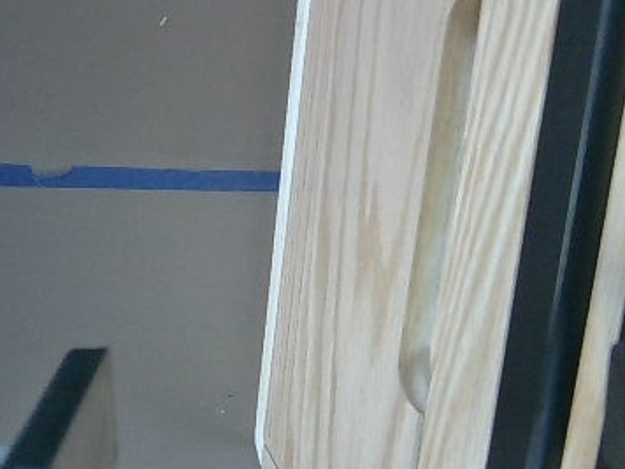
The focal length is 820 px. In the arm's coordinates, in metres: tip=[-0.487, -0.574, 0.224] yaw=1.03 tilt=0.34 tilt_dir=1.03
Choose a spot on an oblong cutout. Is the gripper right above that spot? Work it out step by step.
Oblong cutout: pixel (443, 209)
Spot straight below the gripper: (170, 160)
Offset right in the image ≈ 0.056 m
Offset up in the image ≈ 0.009 m (as if seen from straight overhead; perspective puts the point's pixel below the landing spot)
Image right, in the arm's axes = (cos(yaw), sin(yaw)) = (cos(1.03), sin(1.03)) = (0.515, 0.857)
Image up, in the arm's axes = (-sin(yaw), cos(yaw)) = (-0.857, 0.515)
Move = offset right × image right + offset up × image up = 0.056 × (0.515, 0.857) + 0.009 × (-0.857, 0.515) = (0.021, 0.053) m
Target = tip + move = (-0.487, -0.574) + (0.021, 0.053) = (-0.466, -0.521) m
Length of the move = √(0.021² + 0.053²) = 0.057 m
Lined up (within 0.02 m)? 0.057 ≥ 0.02, so no
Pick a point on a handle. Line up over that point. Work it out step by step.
Handle: pixel (583, 194)
Spot straight below the gripper: (170, 160)
Offset right in the image ≈ 0.025 m
Offset up in the image ≈ 0.040 m (as if seen from straight overhead; perspective puts the point's pixel below the landing spot)
Image right, in the arm's axes = (cos(yaw), sin(yaw)) = (cos(1.03), sin(1.03)) = (0.515, 0.857)
Image up, in the arm's axes = (-sin(yaw), cos(yaw)) = (-0.857, 0.515)
Move = offset right × image right + offset up × image up = 0.025 × (0.515, 0.857) + 0.040 × (-0.857, 0.515) = (-0.021, 0.042) m
Target = tip + move = (-0.487, -0.574) + (-0.021, 0.042) = (-0.508, -0.532) m
Length of the move = √((-0.021)² + 0.042²) = 0.047 m
Lined up before the move (within 0.02 m)? 0.047 ≥ 0.02, so no
